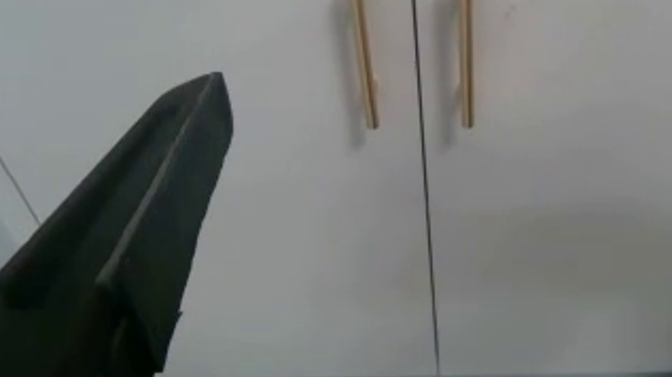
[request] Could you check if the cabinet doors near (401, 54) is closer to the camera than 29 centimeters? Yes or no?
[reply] No
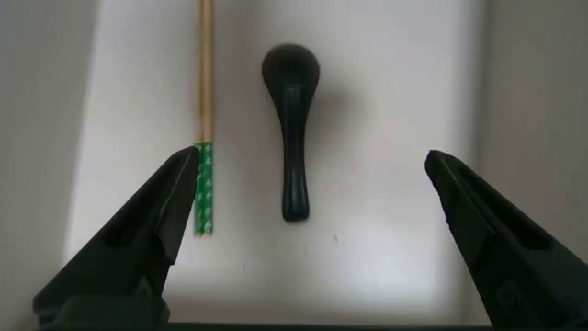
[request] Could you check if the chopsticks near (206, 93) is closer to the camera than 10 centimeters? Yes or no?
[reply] No
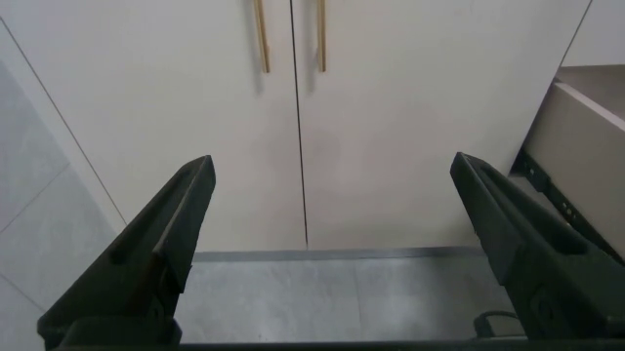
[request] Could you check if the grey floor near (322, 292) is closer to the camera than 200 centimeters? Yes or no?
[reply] Yes
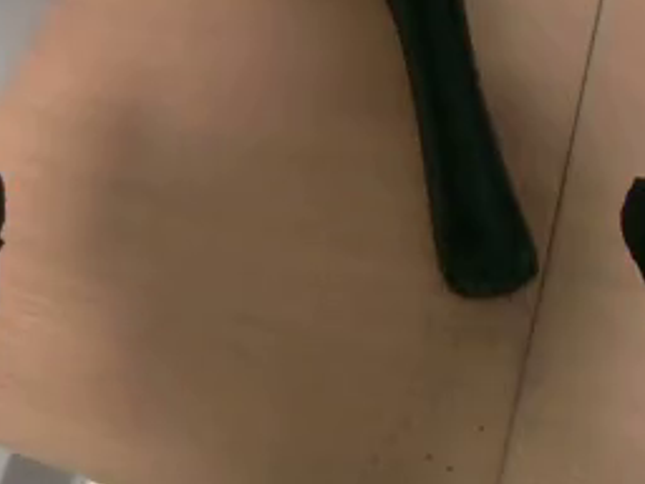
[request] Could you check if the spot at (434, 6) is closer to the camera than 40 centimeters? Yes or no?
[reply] Yes
